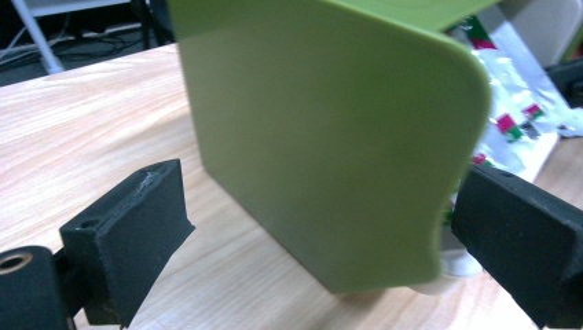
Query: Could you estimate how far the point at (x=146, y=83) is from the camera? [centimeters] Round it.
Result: 28 cm
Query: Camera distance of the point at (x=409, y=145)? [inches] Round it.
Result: 3 in
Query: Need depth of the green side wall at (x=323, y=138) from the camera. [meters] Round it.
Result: 0.10 m
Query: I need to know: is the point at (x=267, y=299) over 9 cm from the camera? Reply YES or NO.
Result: YES
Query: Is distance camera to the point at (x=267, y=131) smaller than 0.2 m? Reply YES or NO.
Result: YES
